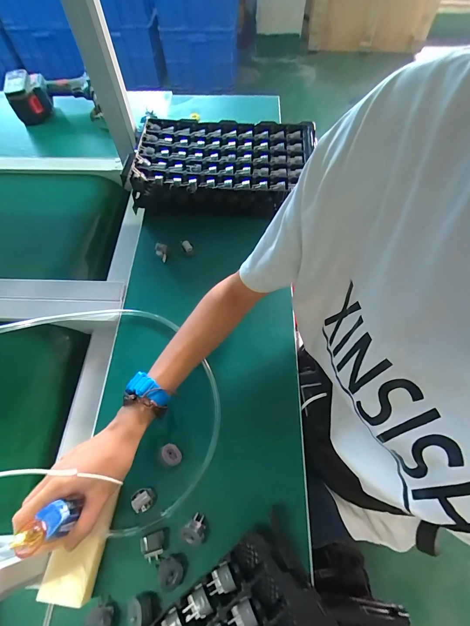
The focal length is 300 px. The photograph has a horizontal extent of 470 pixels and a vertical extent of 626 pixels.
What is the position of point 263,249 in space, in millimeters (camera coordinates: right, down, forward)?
(34, -77, 360)

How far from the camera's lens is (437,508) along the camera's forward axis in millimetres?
240

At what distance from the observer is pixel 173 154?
58.5 cm

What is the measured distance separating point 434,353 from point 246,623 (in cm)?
34.0

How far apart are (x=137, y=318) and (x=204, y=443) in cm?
23.1

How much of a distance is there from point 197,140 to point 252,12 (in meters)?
2.078

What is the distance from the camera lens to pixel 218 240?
60.3cm

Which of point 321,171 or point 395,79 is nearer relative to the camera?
point 395,79

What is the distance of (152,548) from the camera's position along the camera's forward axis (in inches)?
13.56

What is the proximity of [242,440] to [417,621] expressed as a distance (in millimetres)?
1035

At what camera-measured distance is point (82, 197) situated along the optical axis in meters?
0.705

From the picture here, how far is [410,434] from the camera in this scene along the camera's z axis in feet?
0.844

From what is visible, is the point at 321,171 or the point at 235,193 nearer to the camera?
the point at 321,171

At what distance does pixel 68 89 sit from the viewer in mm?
777

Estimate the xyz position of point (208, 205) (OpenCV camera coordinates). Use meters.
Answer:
(-0.051, -0.209, 0.580)

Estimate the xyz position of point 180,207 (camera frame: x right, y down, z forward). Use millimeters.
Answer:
(-105, -204, 580)

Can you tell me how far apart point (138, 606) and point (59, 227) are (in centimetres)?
75.1

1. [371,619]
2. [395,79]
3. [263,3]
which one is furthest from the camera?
[263,3]

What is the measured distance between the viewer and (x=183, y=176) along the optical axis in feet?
1.839

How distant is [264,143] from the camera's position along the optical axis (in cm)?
60.4

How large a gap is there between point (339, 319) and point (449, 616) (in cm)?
118.9

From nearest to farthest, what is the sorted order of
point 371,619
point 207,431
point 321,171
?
point 321,171, point 207,431, point 371,619

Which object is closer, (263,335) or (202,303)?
(202,303)
